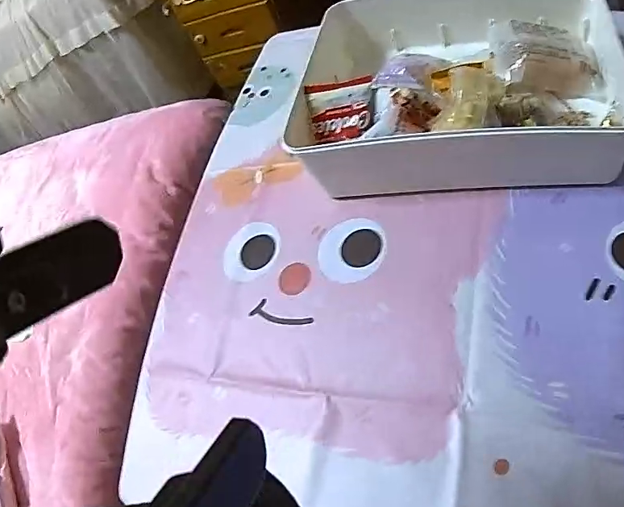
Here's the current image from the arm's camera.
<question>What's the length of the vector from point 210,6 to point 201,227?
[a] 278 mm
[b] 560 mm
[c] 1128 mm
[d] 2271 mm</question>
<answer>c</answer>
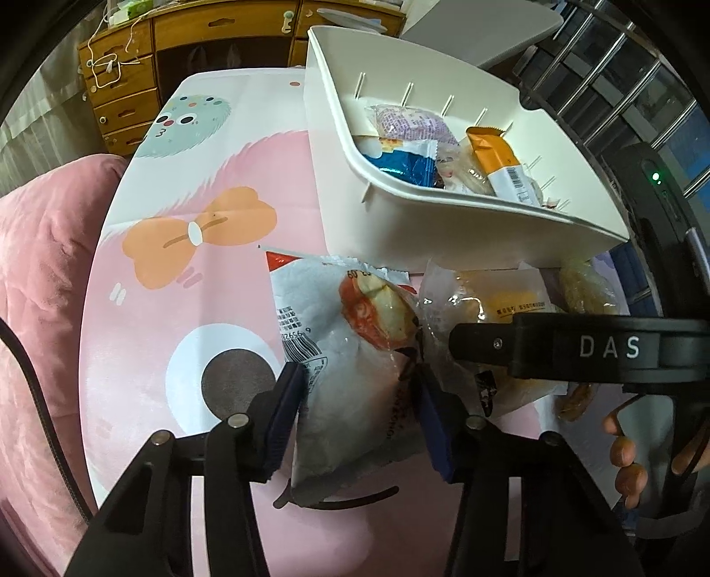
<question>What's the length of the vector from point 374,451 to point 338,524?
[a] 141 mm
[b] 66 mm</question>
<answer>b</answer>
